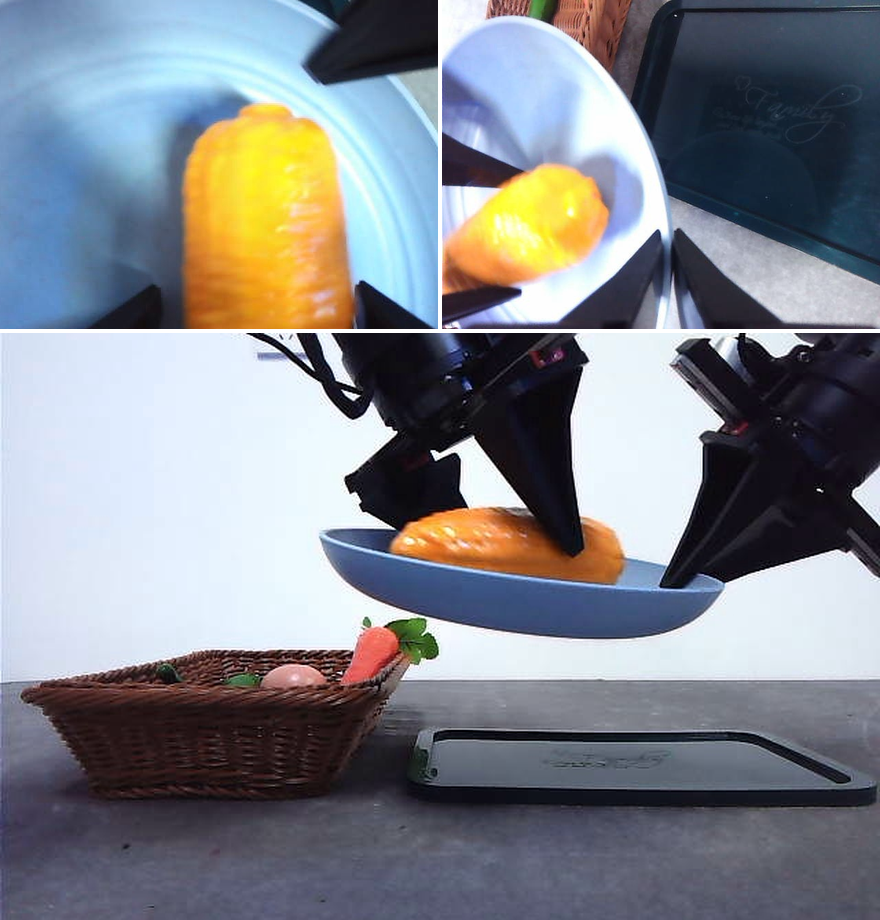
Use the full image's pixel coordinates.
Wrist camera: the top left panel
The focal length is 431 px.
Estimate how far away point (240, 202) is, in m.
0.104
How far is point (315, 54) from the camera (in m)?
0.124
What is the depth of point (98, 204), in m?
0.133
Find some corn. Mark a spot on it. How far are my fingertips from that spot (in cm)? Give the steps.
Where the fingertips would meet: pixel (263, 295), depth ~ 12.3 cm
Corn: pixel (268, 267), depth ~ 10.2 cm
Forward = object depth - fingertip depth = 10.2 - 12.3 = -2.1 cm
Right of the fingertips ~ 0.1 cm
Down from the fingertips ~ -1.2 cm
Distance = sqrt(forward**2 + right**2 + down**2) = sqrt((-2.1)**2 + 0.1**2 + (-1.2)**2) = 2.4 cm
